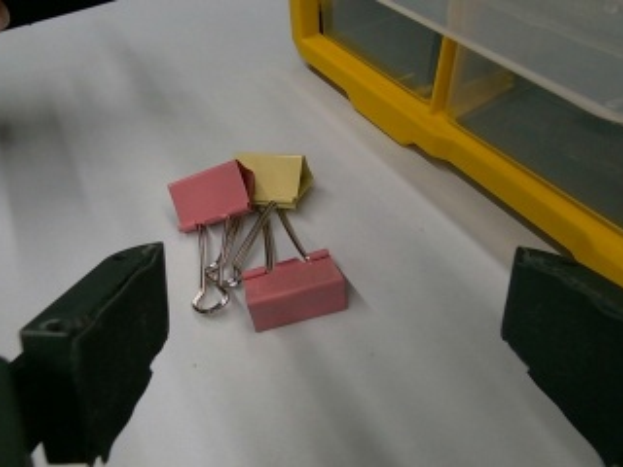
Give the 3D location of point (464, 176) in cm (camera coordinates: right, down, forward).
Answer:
(8.4, -3.2, 23.8)

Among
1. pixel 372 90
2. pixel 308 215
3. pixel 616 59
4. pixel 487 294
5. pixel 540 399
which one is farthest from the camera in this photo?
pixel 372 90

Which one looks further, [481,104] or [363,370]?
[481,104]

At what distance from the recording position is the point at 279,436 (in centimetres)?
15.9

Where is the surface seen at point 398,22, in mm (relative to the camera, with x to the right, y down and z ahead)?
(46, -114, 229)

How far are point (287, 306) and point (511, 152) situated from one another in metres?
0.129

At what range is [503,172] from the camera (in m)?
0.205

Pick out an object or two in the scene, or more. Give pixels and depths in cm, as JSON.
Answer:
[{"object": "clips", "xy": [257, 238], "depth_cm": 21.6}]

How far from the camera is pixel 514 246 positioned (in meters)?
0.207

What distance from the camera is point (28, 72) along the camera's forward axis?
13.87 inches

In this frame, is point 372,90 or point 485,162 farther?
point 372,90

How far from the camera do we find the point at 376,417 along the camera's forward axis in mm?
161

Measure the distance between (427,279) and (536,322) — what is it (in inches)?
4.37

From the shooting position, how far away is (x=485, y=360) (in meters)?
0.172

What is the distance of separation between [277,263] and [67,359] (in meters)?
0.137

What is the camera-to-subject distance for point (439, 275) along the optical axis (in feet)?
0.652

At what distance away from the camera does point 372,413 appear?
0.162 metres

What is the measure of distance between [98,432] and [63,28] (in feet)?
1.507
